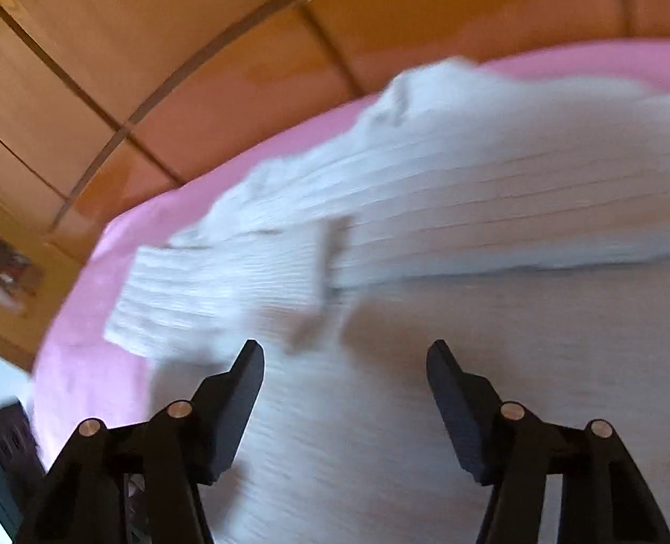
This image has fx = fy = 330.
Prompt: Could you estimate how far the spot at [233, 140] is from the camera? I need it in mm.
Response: approximately 473 mm

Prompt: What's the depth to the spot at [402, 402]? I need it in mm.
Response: approximately 136 mm

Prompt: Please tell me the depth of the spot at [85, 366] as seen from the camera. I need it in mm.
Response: approximately 395 mm

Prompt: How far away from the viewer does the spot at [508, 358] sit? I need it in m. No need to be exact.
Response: approximately 0.12 m

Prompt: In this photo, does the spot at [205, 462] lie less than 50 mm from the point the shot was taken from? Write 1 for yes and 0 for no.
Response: 0

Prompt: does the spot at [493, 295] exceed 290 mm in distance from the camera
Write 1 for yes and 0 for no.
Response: 0

